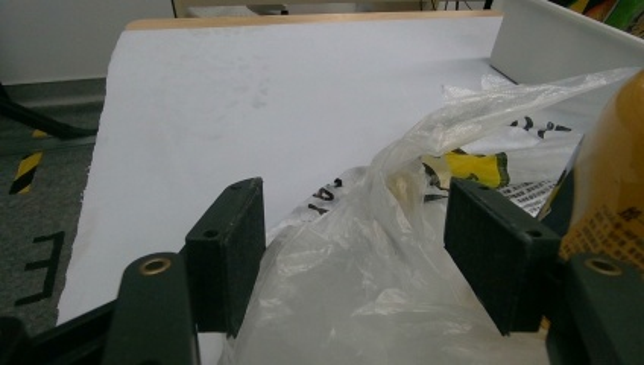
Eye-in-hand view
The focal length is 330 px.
How far into the scene is the point at column 145, row 183, counting from the camera? (Unit: millimetres) Format: JSON
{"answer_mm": 208}
Okay, the point at column 398, row 329 versus the point at column 520, row 257: which one's closer to the camera? Format: JSON
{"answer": "point at column 520, row 257"}
Find the real distance, not the image one, between the orange-capped bottle near column 615, row 174 and the point at column 47, row 146. (Unit: millimetres) Format: JSON
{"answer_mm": 1399}
